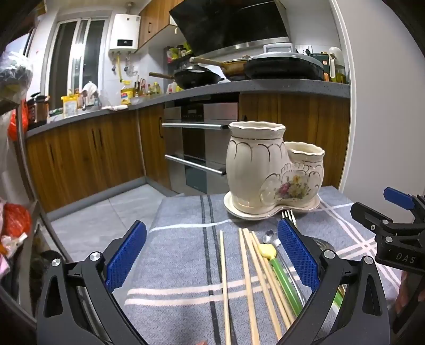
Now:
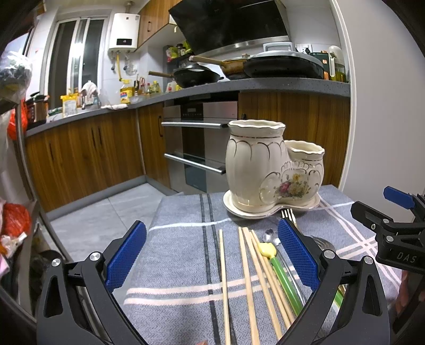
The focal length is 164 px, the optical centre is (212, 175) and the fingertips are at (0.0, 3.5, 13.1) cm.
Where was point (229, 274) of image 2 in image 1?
[229, 275]
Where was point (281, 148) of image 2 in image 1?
[281, 149]
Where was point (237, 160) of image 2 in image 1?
[237, 161]
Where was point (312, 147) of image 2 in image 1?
[312, 149]
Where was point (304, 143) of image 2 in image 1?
[304, 144]
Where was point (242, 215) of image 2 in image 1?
[243, 217]
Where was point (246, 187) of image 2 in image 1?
[247, 188]
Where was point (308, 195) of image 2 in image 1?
[308, 196]
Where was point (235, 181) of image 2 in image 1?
[235, 182]
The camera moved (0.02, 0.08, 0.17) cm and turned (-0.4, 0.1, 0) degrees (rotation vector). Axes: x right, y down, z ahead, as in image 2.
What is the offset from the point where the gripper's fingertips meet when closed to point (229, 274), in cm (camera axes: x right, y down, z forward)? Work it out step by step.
Same point in image 1: (229, 275)
Lens distortion: too large to triangulate
Depth: about 16.6 cm
Right of the camera: about 2.0 cm
Down from the camera: about 11.6 cm
From the fingertips = (right, down, depth) - fingertips = (2.0, 11.6, 16.6) - (0.0, 3.5, 13.1) = (2.0, 8.1, 3.5) cm
Would closing now pinch that exact spot? no
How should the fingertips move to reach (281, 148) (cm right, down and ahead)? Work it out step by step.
Same point in image 1: (281, 149)
Lens distortion: small
With the camera's turn undone = (281, 149) rotated by (0.4, -0.1, 0) degrees = (281, 148)
Parallax in x = 281 - 281 = 0 px, too small to triangulate
Depth: about 20.9 cm
Right of the camera: about 9.4 cm
Down from the camera: about -3.7 cm
From the fingertips = (right, down, depth) - fingertips = (9.4, -3.7, 20.9) - (0.0, 3.5, 13.1) = (9.4, -7.2, 7.8) cm
Would closing now pinch that exact spot? no
